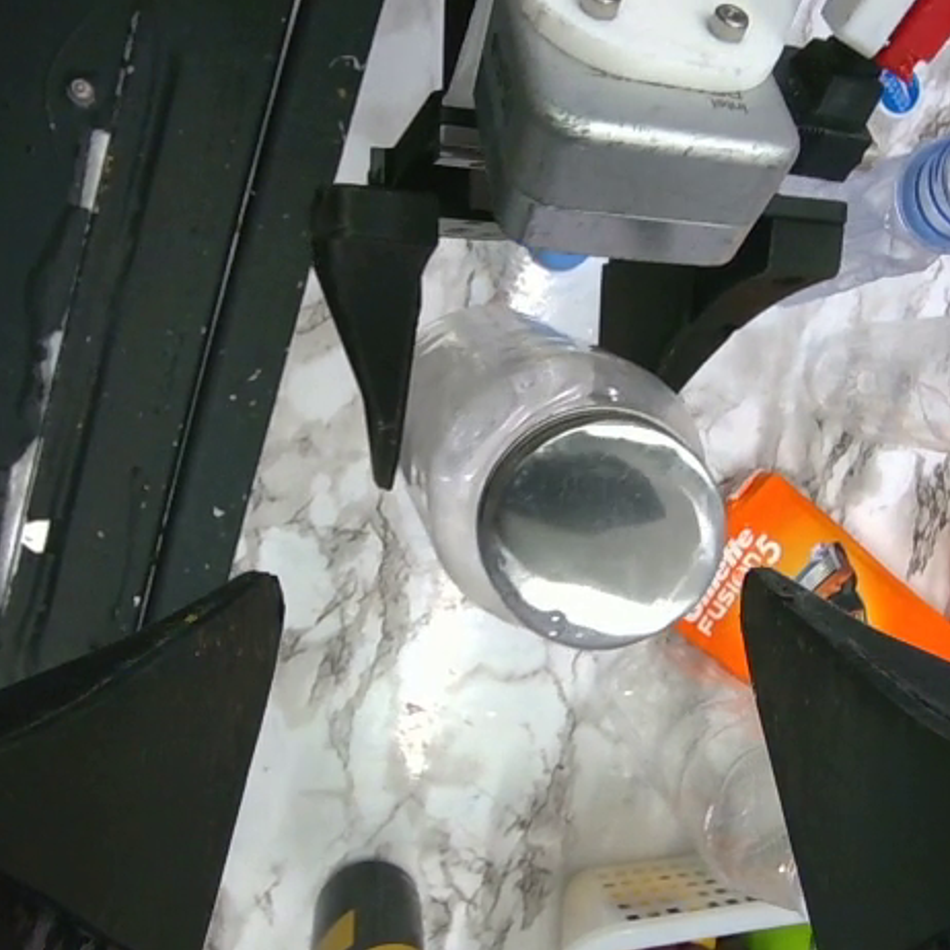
Q1. If a wipe transition reveals the image starting from the left edge, is the gripper revealed after or before the orange snack pack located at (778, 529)?
[a] before
[b] after
A1. a

Q2. Scanning the photo from its right edge to its left, does the centre come before or after the orange snack pack?
[a] before
[b] after
A2. b

Q3. Would the orange snack pack lead if the metal lid and the orange snack pack got reeled in toward the camera together?
[a] yes
[b] no
A3. b

